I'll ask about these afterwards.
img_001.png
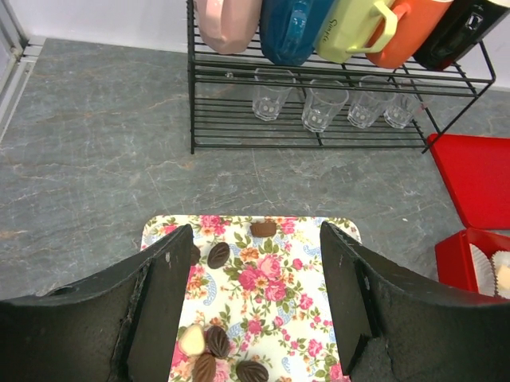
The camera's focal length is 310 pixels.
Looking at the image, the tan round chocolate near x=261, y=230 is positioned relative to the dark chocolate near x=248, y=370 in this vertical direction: up.
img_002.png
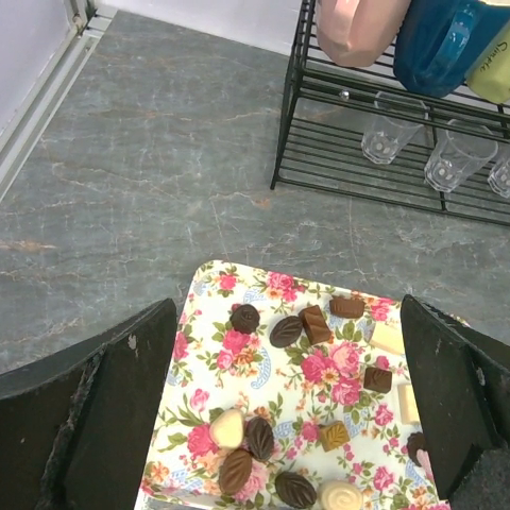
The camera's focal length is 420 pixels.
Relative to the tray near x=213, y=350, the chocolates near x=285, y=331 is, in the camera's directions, 6.8 centimeters right, 1.7 centimeters up and 1.3 centimeters forward.
